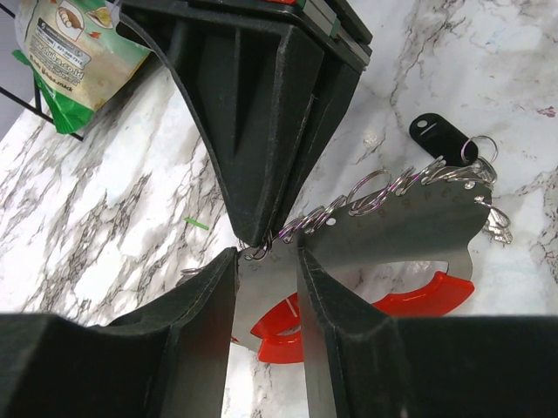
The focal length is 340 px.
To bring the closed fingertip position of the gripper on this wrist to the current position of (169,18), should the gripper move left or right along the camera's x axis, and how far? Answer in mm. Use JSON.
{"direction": "left", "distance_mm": 39}

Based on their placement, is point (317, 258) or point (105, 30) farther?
point (105, 30)

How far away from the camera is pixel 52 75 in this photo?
1.036ft

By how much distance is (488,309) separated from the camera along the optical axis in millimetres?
169

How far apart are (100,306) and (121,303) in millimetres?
23

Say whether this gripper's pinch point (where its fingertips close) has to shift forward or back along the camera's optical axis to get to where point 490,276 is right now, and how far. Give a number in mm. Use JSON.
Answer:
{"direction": "forward", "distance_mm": 25}

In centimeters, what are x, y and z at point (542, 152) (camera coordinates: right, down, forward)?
(14.3, -3.3, 18.5)

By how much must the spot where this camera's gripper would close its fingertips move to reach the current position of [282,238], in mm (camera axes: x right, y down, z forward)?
(7, -8, -2)

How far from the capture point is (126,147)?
1.146ft

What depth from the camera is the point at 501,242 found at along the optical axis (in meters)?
0.18

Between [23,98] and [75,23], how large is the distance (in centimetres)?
26.6

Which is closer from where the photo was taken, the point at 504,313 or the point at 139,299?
the point at 504,313

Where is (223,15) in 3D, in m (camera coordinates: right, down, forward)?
(-0.020, -0.067, 0.115)

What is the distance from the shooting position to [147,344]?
51mm

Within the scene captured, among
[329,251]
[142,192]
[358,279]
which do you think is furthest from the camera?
[142,192]

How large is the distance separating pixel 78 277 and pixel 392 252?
28.2cm

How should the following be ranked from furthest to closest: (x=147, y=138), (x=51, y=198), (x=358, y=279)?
1. (x=51, y=198)
2. (x=147, y=138)
3. (x=358, y=279)

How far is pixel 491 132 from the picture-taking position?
0.20 metres

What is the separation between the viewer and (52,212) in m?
0.36

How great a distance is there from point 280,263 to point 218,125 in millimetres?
65

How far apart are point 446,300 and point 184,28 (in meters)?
0.17

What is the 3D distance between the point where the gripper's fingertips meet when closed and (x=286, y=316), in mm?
42

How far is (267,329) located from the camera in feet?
0.57

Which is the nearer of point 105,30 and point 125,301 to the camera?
point 125,301

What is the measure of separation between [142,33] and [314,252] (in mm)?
118

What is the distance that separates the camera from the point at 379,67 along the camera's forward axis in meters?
0.25

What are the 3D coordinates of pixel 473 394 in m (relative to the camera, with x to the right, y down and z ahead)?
(0.017, 0.016, 0.029)
